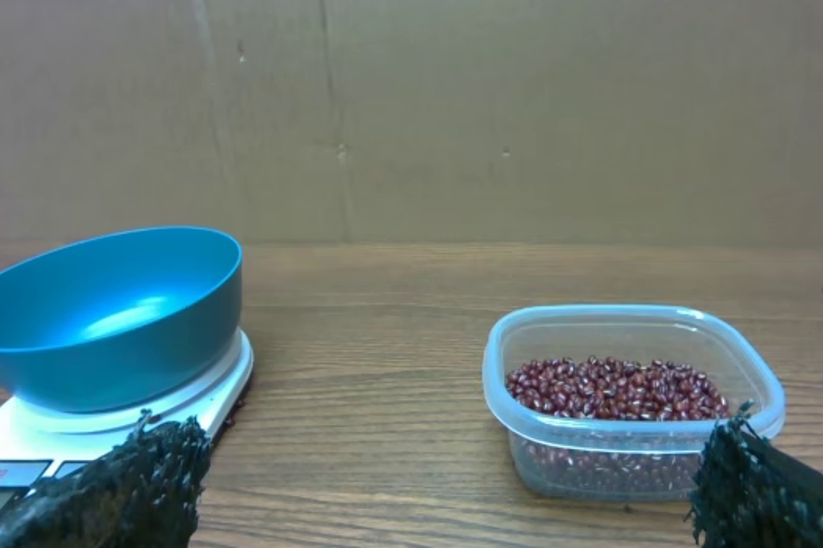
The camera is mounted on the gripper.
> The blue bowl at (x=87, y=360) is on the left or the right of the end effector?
left
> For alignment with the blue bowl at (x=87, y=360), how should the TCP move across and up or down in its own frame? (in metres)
left by 0.20 metres, down by 0.09 metres
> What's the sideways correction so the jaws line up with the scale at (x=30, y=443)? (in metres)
left by 0.27 metres
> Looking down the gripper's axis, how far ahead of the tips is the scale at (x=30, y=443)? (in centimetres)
17 centimetres
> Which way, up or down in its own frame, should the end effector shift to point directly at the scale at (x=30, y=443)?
down
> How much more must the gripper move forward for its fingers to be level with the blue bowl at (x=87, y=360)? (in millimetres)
157 millimetres
